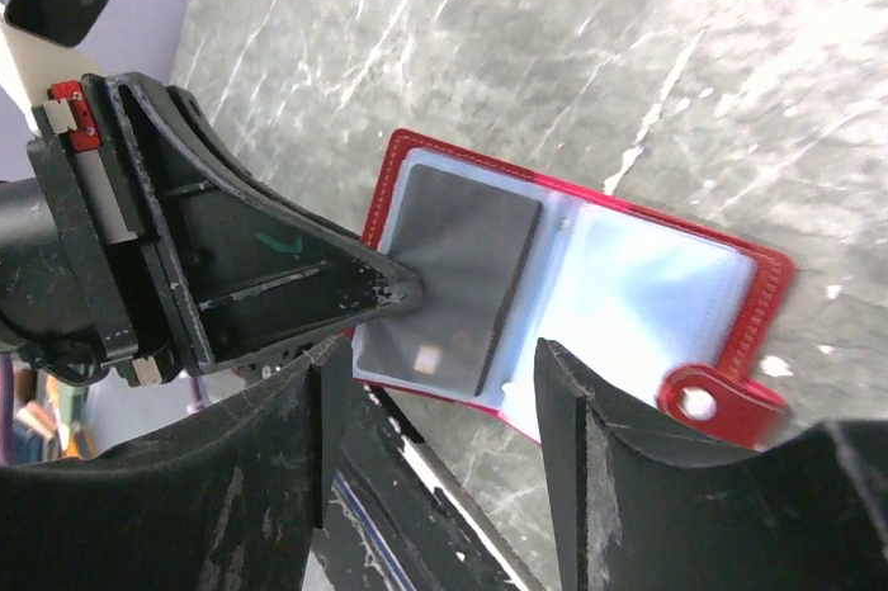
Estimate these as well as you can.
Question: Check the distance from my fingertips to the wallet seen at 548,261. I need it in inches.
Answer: Close to 3 in.

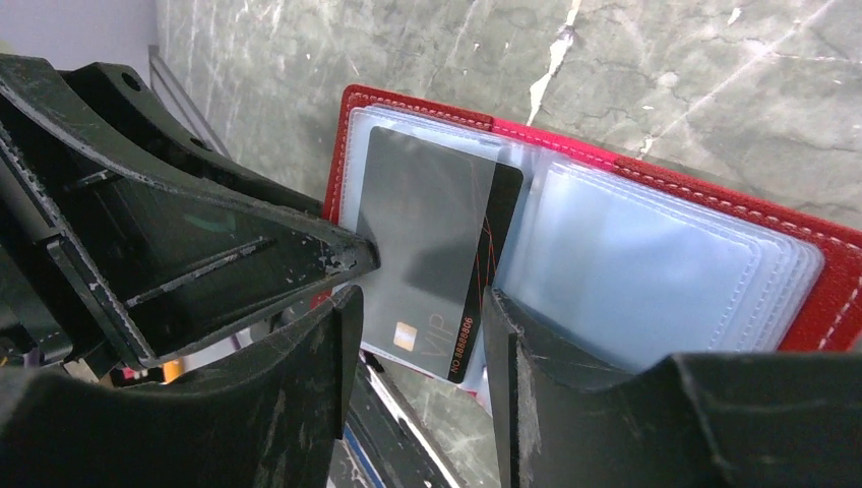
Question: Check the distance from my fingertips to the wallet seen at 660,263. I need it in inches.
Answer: Close to 3 in.

